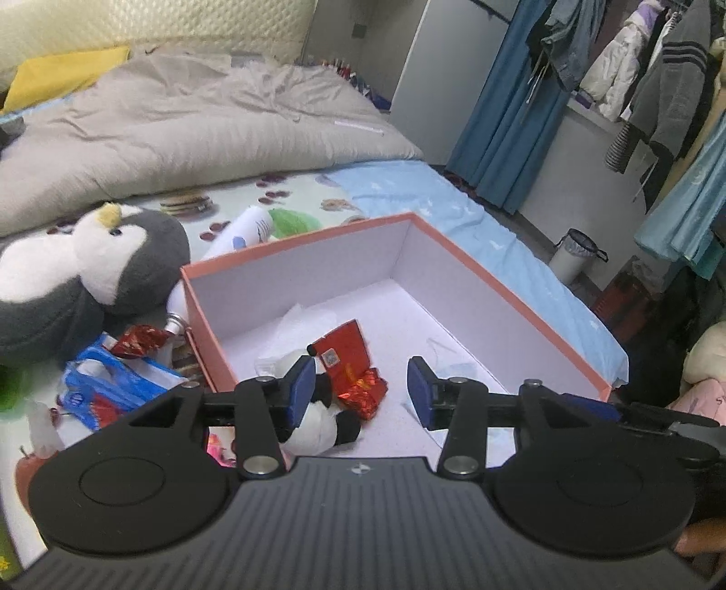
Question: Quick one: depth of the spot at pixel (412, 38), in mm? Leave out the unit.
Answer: 1474

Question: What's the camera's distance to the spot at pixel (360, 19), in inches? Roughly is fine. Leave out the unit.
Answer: 64

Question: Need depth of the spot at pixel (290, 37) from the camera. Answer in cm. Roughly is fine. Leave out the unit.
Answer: 149

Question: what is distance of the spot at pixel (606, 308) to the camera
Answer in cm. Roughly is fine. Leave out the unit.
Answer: 131

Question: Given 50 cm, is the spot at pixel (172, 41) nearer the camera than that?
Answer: No.

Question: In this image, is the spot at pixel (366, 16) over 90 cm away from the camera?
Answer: Yes.

